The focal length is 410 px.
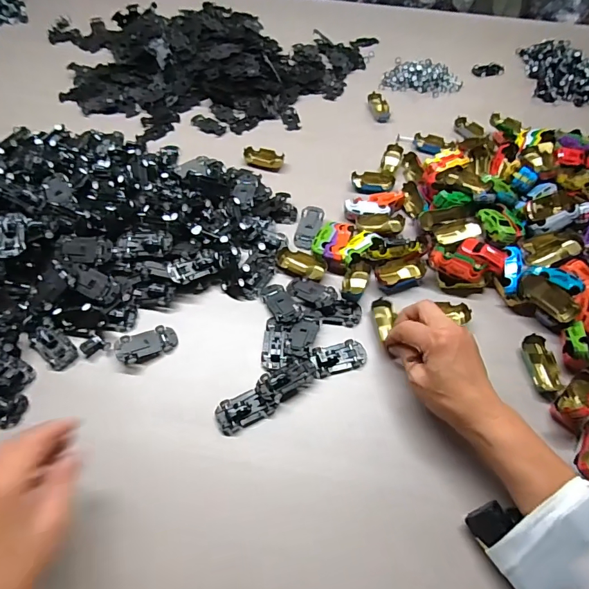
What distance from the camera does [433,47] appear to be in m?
0.86

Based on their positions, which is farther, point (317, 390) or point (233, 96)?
point (233, 96)

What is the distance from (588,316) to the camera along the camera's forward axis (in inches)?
18.04

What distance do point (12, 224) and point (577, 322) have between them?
2.140 ft

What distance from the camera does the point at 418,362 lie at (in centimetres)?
40.2

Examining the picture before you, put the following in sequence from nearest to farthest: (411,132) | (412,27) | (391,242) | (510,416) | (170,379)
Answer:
(510,416), (170,379), (391,242), (411,132), (412,27)

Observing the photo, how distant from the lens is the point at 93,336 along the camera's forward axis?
456 mm

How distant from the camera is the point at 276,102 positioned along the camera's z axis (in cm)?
73.0

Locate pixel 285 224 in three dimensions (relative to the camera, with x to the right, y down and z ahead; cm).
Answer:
(-1.3, -9.6, 56.3)

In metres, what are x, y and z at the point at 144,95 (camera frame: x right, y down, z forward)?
(-0.263, -0.349, 0.718)

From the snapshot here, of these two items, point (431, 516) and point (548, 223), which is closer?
point (431, 516)

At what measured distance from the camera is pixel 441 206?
1.843ft

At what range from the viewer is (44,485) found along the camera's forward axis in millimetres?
284

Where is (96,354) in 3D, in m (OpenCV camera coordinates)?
(-0.218, 0.066, 0.451)

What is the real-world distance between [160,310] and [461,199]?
1.400 feet

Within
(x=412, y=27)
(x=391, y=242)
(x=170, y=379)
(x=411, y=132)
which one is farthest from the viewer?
(x=412, y=27)

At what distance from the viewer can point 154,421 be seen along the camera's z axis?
401 millimetres

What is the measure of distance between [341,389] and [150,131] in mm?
533

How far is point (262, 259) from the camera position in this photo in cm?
52.9

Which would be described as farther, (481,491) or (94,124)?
(94,124)

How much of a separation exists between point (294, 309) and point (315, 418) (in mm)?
127

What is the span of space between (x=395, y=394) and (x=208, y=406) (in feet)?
0.65

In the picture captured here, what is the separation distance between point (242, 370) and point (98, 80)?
2.063 feet
